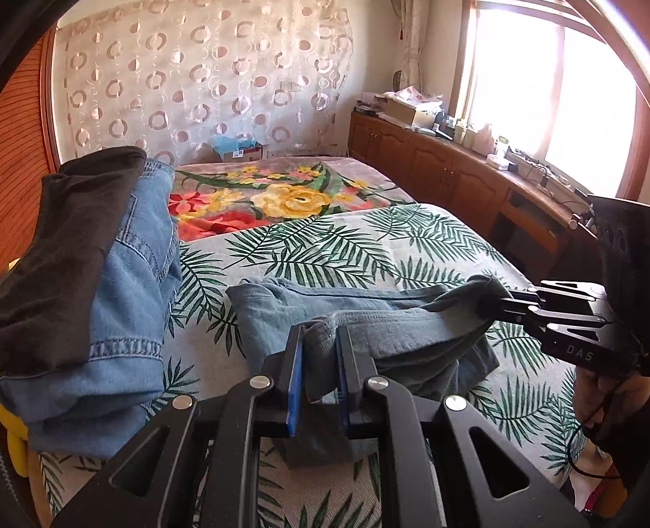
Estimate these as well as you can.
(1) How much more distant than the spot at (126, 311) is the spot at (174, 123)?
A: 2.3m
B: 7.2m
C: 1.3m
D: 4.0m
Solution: C
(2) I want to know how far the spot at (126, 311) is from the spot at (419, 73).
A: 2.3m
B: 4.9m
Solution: A
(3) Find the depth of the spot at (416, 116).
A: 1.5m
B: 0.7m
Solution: A
